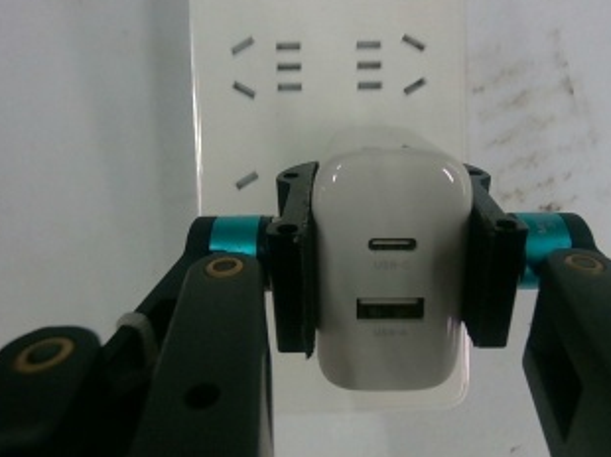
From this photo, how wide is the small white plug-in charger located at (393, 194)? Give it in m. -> About 0.032 m, judging by the image.
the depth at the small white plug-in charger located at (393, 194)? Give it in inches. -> About 3.6 in.
